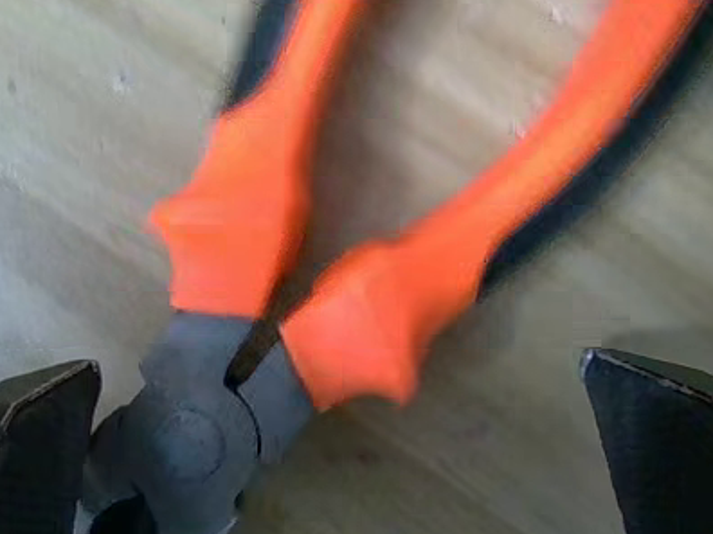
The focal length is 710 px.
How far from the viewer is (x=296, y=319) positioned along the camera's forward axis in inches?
3.67

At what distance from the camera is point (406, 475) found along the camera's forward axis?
4.25 inches

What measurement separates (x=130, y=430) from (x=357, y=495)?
3.7 cm

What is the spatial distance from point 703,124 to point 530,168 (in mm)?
30

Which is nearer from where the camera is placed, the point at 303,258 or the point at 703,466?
the point at 703,466

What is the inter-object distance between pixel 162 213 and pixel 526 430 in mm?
63

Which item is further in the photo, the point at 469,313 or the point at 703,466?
the point at 469,313

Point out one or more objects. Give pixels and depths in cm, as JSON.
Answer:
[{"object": "pliers", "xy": [472, 231], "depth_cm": 9.7}]

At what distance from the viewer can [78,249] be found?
0.347 ft

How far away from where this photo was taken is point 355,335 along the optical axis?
93mm

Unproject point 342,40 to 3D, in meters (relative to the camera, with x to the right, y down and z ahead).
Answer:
(-0.002, -0.030, 0.097)

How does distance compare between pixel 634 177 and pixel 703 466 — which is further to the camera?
pixel 634 177

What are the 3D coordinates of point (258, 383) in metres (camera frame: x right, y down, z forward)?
(-0.013, 0.015, 0.093)

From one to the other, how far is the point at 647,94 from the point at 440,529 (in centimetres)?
6.8

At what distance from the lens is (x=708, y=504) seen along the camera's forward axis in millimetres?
76

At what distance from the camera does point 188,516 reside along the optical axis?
0.296 feet

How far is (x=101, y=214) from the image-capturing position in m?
0.106

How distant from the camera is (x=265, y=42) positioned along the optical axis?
9.7cm
